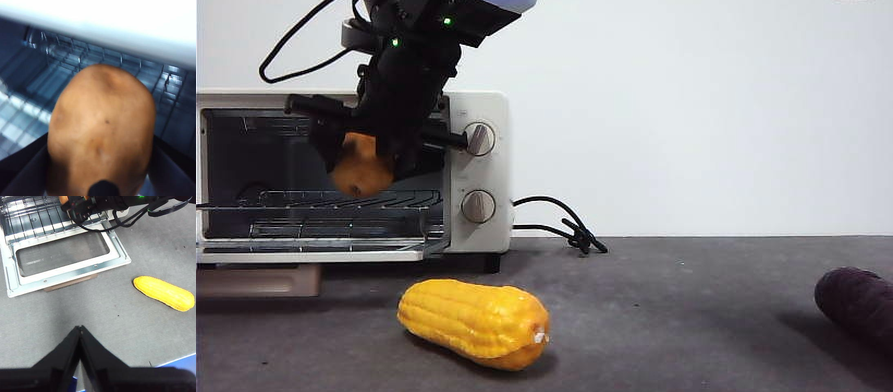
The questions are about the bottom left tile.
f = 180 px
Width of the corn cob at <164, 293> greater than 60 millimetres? No.
